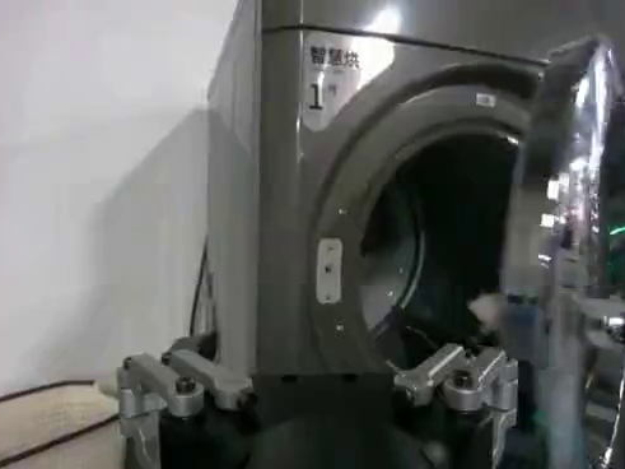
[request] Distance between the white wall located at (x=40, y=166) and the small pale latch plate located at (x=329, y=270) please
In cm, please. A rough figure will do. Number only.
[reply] 88
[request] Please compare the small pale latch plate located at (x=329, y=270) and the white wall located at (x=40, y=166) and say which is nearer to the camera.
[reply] small pale latch plate
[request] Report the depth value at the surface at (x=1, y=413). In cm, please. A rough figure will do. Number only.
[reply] 82
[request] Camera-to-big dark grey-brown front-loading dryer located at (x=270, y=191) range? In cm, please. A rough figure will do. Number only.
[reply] 55
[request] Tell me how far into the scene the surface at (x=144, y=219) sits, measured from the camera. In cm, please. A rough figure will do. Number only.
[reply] 112
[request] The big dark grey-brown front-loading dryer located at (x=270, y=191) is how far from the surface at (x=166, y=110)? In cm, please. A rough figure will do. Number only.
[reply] 76
